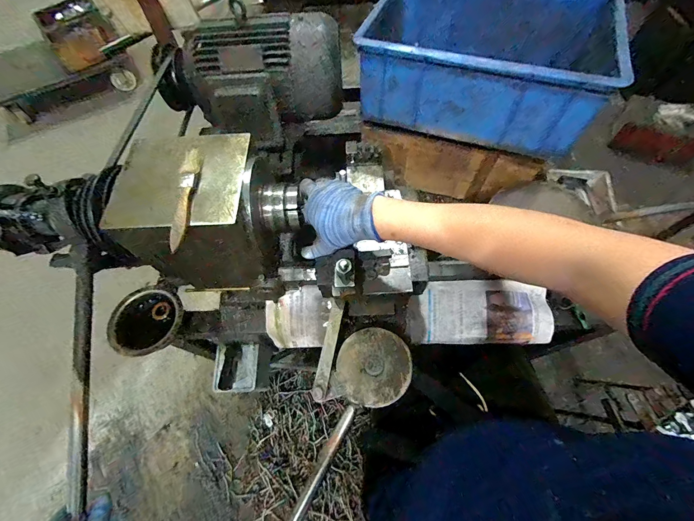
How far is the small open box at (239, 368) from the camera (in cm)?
63.2
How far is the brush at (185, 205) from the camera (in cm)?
38.4
